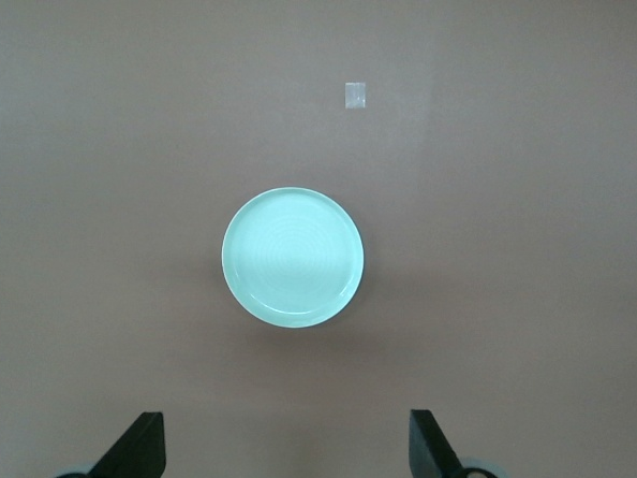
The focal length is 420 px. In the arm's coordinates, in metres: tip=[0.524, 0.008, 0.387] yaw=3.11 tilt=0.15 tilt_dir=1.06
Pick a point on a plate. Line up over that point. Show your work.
Plate: at (292, 247)
Spot straight below the gripper: (326, 244)
Offset right in the picture ≈ -0.045 m
Offset up in the picture ≈ -0.004 m
Picture right, in the arm's axes = (cos(yaw), sin(yaw)) = (cos(3.11), sin(3.11)) = (-1.000, 0.032)
Picture up, in the arm's axes = (-sin(yaw), cos(yaw)) = (-0.032, -1.000)
Move = offset right * picture right + offset up * picture up = -0.045 * (-1.000, 0.032) + (-0.004) * (-0.032, -1.000) = (0.045, 0.003) m
Target = tip + move = (0.524, 0.008) + (0.045, 0.003) = (0.569, 0.011) m
Length of the move = sqrt(0.045^2 + 0.003^2) = 0.045 m
Lined up to begin with (within 0.02 m)? 0.045 >= 0.02, so no
